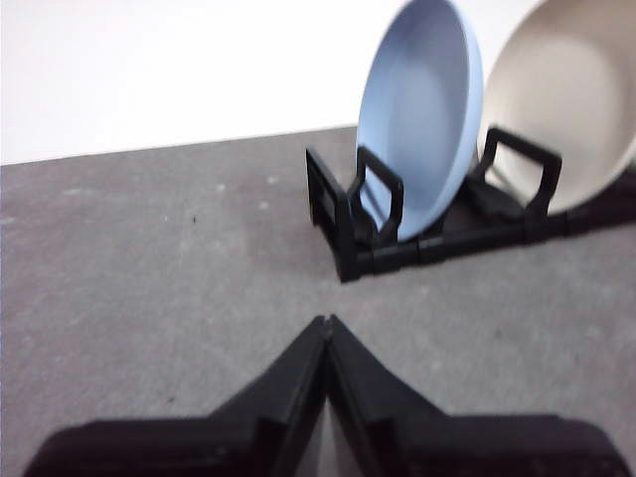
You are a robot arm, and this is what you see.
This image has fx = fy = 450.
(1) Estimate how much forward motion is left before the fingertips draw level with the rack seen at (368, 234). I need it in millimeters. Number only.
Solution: 271
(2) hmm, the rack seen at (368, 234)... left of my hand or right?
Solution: right
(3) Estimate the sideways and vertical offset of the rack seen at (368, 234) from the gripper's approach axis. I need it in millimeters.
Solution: right 37 and down 65
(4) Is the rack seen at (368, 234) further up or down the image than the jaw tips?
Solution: up
